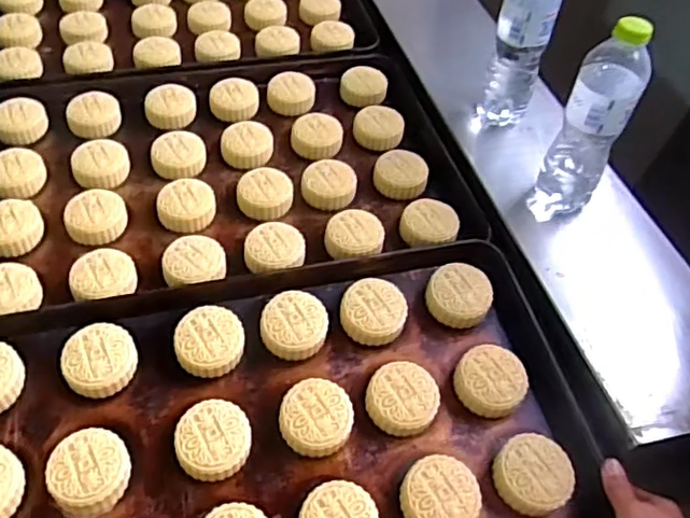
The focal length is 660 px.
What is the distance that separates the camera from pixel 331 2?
1.035 meters

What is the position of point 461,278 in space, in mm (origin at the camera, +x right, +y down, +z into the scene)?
(123, 20, 705)

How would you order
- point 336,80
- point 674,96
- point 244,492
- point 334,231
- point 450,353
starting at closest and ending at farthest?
1. point 244,492
2. point 450,353
3. point 334,231
4. point 336,80
5. point 674,96

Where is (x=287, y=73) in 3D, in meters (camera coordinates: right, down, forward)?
(-0.080, -0.261, 0.915)

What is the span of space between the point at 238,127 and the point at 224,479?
0.449 meters

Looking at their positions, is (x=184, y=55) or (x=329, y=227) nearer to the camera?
(x=329, y=227)

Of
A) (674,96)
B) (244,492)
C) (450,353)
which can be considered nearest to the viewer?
(244,492)

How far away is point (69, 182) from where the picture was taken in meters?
0.804

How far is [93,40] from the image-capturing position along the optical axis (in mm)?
975

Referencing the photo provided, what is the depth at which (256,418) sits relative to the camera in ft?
2.038

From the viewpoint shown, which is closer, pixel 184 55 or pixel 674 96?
pixel 184 55

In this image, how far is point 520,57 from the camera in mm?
801

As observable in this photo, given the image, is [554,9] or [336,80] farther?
[336,80]

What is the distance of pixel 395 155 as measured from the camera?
842mm

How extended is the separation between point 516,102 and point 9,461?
702 mm

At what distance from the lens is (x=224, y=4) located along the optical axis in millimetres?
1036

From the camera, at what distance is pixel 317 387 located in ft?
2.028

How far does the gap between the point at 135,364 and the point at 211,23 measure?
618 mm

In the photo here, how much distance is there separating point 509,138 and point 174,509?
2.007 feet

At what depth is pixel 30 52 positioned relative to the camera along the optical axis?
0.911m

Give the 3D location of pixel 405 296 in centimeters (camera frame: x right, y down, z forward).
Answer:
(6.2, 3.9, 69.2)

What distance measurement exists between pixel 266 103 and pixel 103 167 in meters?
0.253

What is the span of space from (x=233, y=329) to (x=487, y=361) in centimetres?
25.0
